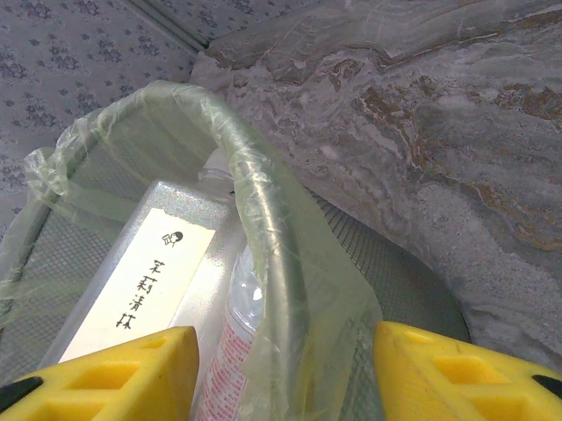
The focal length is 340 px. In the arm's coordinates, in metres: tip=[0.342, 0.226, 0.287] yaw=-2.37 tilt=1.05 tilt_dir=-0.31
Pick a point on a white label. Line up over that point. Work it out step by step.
White label: at (135, 306)
Going straight down, the gripper lands at: (490, 355)
Offset right in the image ~ -0.072 m
Offset up in the image ~ 0.017 m
Image right, in the arm's axes = (cos(yaw), sin(yaw)) = (cos(-2.37), sin(-2.37)) = (-0.717, -0.697)
Image up, in the arm's axes = (-sin(yaw), cos(yaw)) = (0.697, -0.717)
Move = offset right * image right + offset up * image up = -0.072 * (-0.717, -0.697) + 0.017 * (0.697, -0.717) = (0.063, 0.038) m
Goal = tip + move = (0.342, 0.226) + (0.063, 0.038) = (0.405, 0.264) m
Distance to move = sqrt(0.063**2 + 0.038**2) = 0.074 m
Lined up to begin with (within 0.02 m)? 0.074 >= 0.02, so no
